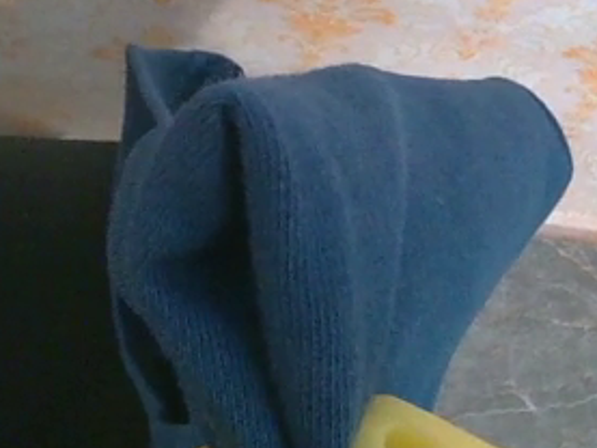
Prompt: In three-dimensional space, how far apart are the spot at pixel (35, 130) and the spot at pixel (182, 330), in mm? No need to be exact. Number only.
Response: 425

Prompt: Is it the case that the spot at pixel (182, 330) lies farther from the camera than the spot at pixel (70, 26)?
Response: No.

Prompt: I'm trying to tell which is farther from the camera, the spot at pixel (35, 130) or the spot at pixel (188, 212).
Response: spot at pixel (35, 130)

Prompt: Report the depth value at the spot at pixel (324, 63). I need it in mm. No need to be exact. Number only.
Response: 399

